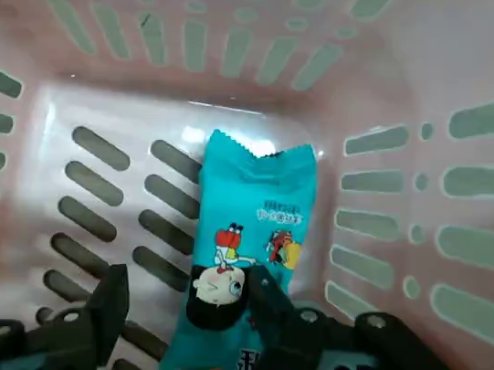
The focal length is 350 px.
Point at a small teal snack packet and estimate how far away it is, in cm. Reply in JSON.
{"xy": [257, 198], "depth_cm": 14.8}
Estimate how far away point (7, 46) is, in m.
0.144
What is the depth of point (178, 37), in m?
0.136
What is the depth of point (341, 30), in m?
0.114
